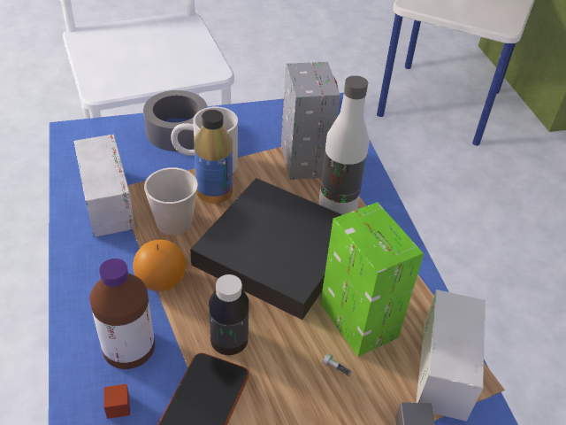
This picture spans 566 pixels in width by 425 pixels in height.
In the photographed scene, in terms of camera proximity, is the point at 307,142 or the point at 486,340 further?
the point at 486,340

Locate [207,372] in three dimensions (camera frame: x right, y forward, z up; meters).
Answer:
(-0.092, 0.808, -0.194)

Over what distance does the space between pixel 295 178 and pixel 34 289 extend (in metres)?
1.160

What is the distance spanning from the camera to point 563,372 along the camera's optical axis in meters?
1.817

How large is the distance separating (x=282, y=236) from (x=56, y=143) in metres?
0.440

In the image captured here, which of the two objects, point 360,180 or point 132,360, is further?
point 360,180

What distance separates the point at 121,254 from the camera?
0.946 metres

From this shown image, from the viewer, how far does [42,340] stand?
1.804m

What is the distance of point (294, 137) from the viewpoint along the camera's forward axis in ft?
3.319

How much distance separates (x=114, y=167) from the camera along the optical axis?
963 mm

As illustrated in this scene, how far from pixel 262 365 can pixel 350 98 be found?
0.360m

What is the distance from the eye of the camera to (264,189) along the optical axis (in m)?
1.002

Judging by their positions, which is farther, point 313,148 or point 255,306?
point 313,148

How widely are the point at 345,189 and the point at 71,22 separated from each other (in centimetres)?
140.6

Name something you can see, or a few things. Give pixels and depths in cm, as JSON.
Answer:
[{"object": "box", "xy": [369, 277], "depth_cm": 74.8}, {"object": "bottle", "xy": [346, 150], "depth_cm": 91.4}]

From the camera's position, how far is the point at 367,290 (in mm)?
762

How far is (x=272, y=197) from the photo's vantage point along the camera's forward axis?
3.251 ft

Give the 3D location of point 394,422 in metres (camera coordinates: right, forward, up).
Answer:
(0.131, 0.783, -0.247)
